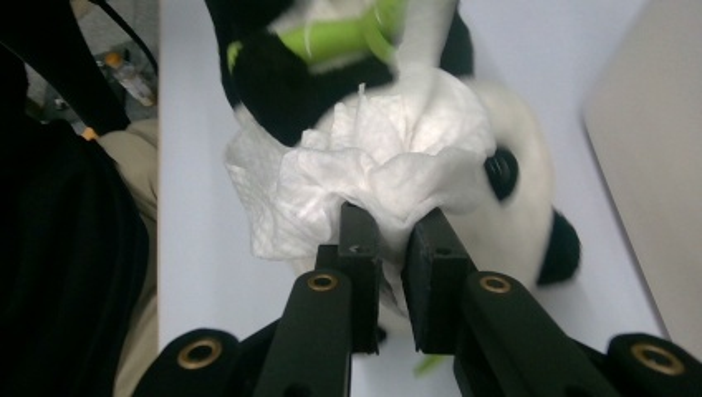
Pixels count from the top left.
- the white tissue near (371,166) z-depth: 0.10 metres
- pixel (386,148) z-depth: 0.10 metres
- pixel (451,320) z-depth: 0.08 metres
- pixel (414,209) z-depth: 0.09 metres
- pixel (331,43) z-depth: 0.16 metres
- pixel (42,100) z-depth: 1.31 metres
